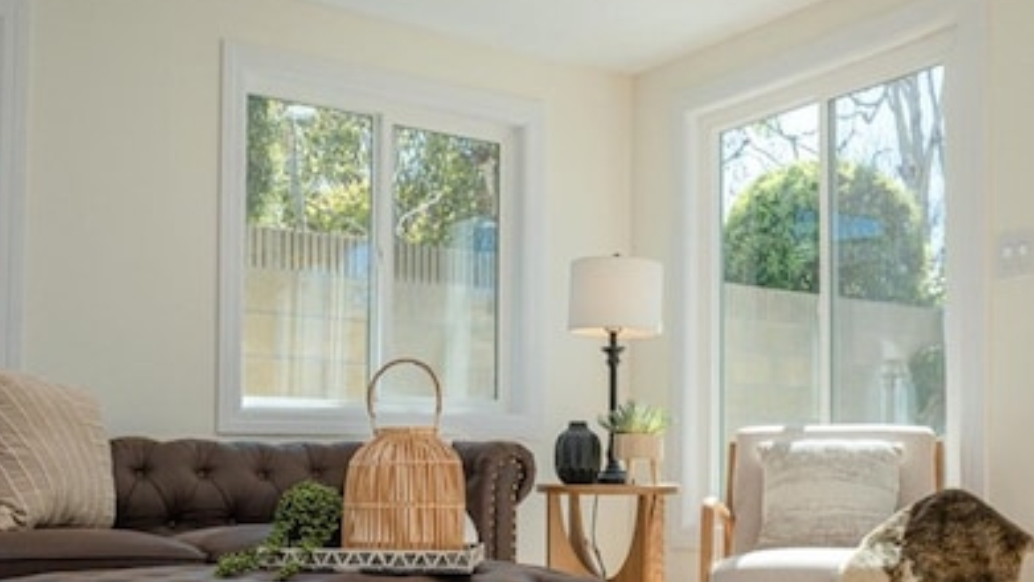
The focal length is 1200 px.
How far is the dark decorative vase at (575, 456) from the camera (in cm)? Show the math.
Opposite edges: (578, 420), (578, 484)
True size ≈ 23.1 cm
Apparent size = 484 - 420 = 64 px
Distance = focal length * true size / apparent size = 1200 * 23.1 / 64 = 433.1 cm
